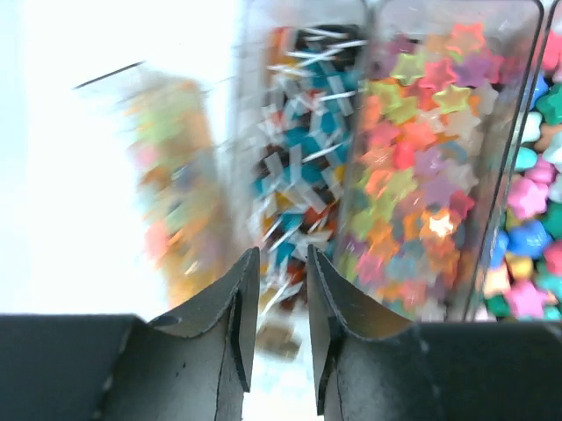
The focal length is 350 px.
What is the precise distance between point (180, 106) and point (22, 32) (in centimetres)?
18.5

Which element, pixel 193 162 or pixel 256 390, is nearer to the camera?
pixel 193 162

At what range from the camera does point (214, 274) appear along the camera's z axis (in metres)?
0.297

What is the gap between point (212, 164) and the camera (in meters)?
0.285

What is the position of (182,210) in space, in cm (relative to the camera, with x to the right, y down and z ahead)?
(-9.0, -0.2, 29.8)

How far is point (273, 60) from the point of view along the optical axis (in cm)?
27.0

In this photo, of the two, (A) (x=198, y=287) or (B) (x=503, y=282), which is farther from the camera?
(A) (x=198, y=287)

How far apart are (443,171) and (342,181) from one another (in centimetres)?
6.9

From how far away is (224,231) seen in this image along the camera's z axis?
288 mm

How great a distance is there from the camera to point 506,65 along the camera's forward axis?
21.5cm

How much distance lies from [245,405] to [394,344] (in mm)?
352

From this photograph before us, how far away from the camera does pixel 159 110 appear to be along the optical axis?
1.017 feet

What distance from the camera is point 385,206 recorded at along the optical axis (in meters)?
0.246

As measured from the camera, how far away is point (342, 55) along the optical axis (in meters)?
0.247

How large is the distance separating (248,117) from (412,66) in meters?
0.130

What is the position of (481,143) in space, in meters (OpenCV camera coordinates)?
(0.125, -0.044, 0.219)

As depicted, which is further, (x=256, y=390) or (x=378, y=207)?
(x=256, y=390)
